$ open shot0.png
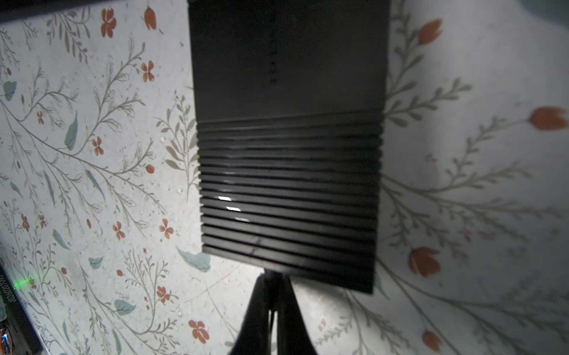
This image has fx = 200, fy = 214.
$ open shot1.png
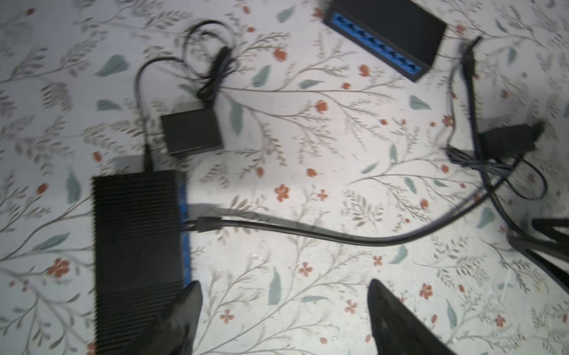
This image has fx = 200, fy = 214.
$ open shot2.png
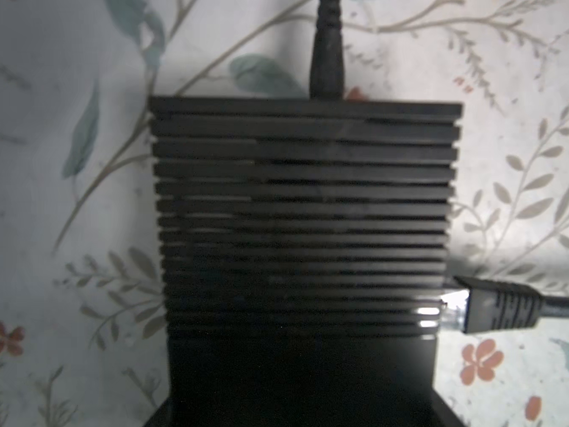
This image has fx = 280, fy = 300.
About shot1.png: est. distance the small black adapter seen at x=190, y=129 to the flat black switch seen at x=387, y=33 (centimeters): 23.8
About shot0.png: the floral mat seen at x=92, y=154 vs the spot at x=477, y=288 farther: floral mat seen at x=92, y=154
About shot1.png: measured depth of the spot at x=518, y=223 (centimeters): 26.1
